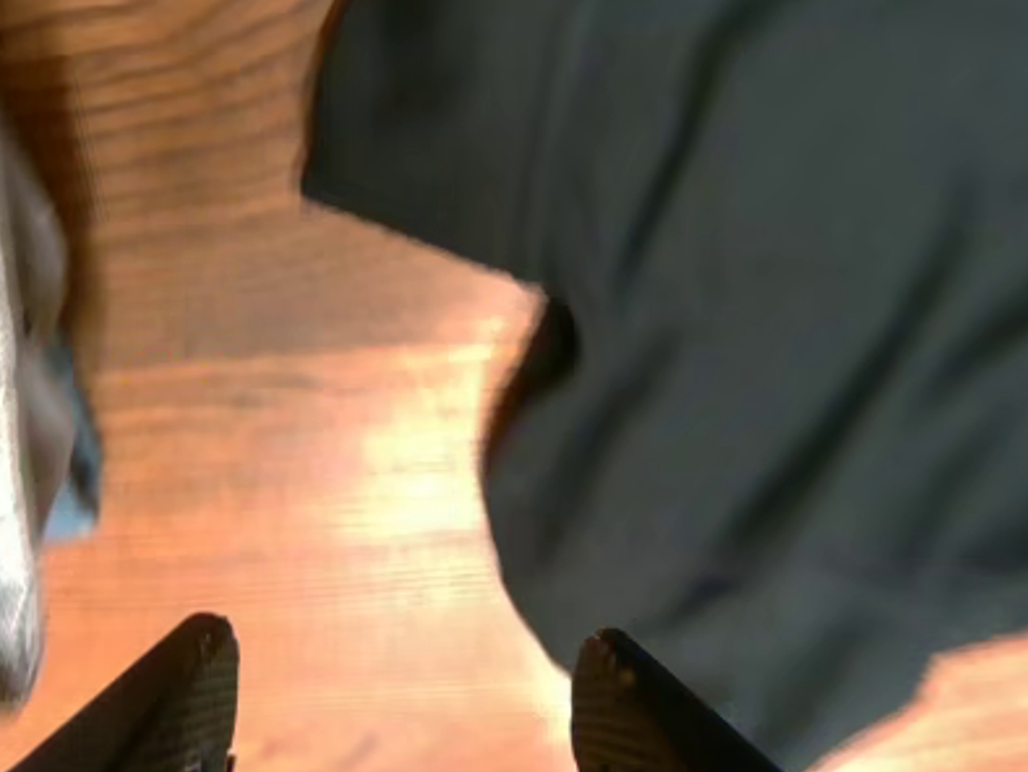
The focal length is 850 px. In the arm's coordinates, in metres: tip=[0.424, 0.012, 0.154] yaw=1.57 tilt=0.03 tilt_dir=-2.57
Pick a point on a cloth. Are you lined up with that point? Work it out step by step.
Cloth: at (828, 121)
Going straight down, the gripper lands at: (419, 247)
Gap right in the picture: about 0.108 m
Gap up in the picture: about 0.036 m
Picture right, in the arm's axes = (cos(yaw), sin(yaw)) = (cos(1.57), sin(1.57)) = (0.001, 1.000)
Picture up, in the arm's axes = (-sin(yaw), cos(yaw)) = (-1.000, 0.001)
Move = gap right * picture right + gap up * picture up = 0.108 * (0.001, 1.000) + 0.036 * (-1.000, 0.001) = (-0.036, 0.108) m
Goal = tip + move = (0.424, 0.012) + (-0.036, 0.108) = (0.388, 0.120) m
Length of the move = sqrt((-0.036)^2 + 0.108^2) = 0.114 m
Lined up (within 0.02 m)? 0.114 >= 0.02, so no
